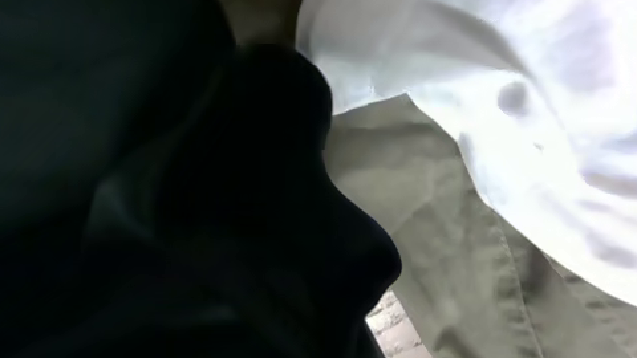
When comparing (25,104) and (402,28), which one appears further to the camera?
(25,104)

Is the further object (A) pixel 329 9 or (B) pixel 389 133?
(B) pixel 389 133

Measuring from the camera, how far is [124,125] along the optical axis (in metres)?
0.158

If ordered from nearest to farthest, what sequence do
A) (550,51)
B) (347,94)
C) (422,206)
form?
(550,51), (347,94), (422,206)

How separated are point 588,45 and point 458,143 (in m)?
0.048

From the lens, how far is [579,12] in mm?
101

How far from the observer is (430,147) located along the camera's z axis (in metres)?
0.147

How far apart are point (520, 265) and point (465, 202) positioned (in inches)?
1.20

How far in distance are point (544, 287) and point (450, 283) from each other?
1.27 inches

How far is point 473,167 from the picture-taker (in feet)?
0.460

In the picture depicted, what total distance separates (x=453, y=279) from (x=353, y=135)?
0.068 metres

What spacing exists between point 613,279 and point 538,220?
27mm

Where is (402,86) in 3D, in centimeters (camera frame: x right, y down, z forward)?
(2.4, -2.6, 12.2)

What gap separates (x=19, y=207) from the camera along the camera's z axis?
6.84 inches

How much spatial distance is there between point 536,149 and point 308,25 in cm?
7.2

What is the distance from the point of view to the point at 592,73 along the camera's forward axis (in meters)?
0.105

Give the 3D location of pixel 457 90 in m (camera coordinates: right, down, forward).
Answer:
(0.039, -0.025, 0.119)

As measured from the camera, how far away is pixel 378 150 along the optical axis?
0.490ft

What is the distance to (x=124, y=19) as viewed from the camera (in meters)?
0.146

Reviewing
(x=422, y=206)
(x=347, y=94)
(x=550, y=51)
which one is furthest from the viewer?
(x=422, y=206)

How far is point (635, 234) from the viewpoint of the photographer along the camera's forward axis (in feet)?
0.385

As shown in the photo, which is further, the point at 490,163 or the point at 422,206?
the point at 422,206

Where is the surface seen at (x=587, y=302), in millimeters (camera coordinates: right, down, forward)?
(88, 41, 140)
